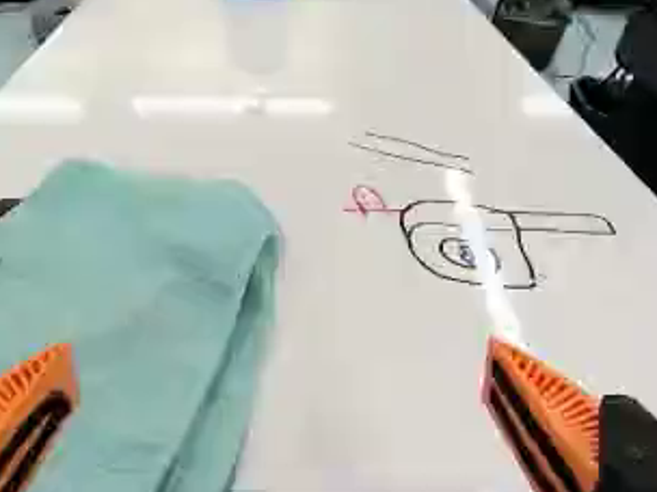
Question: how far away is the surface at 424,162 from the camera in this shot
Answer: Around 45.2 cm

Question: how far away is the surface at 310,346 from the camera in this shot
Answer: Around 29.2 cm

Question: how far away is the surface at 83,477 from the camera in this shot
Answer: Around 20.3 cm

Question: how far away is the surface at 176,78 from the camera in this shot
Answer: Around 55.2 cm

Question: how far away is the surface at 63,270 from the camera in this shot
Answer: Around 28.7 cm

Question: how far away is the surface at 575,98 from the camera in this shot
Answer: Around 150.9 cm

